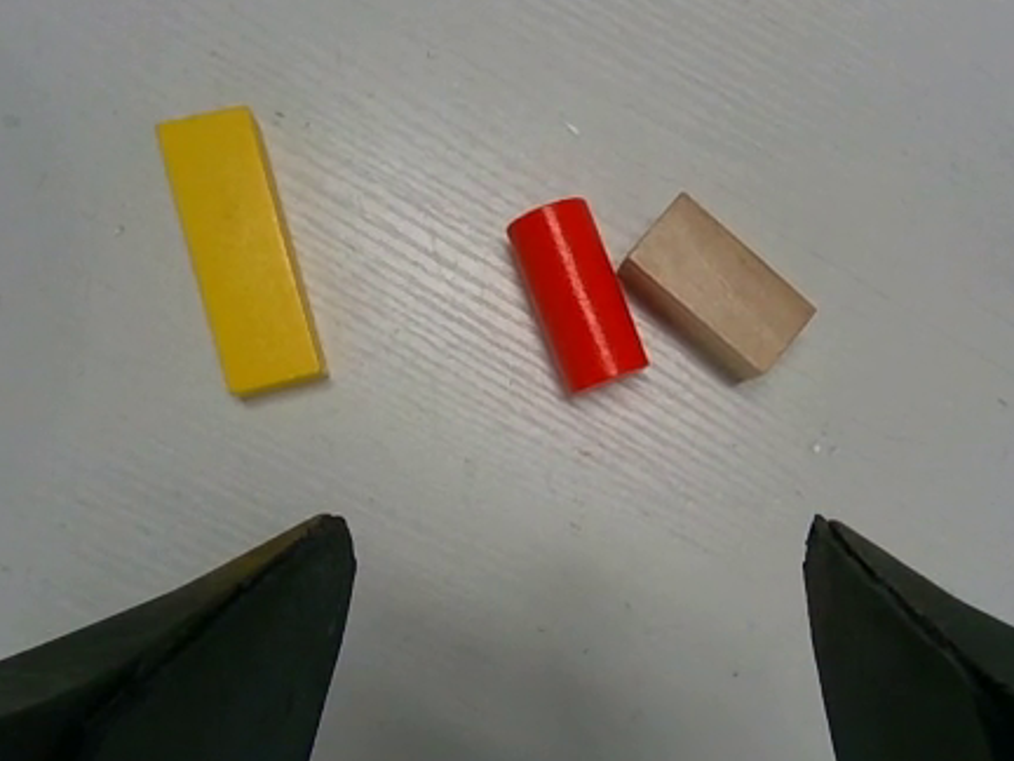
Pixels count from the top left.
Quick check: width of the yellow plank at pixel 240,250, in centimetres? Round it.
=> 3 cm.
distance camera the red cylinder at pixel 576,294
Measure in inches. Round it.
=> 10 in.
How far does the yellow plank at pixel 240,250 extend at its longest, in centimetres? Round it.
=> 8 cm.
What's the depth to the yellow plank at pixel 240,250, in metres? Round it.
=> 0.24 m.
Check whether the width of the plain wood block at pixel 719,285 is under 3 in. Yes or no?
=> Yes.
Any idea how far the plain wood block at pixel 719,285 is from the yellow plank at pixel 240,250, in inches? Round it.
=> 5 in.
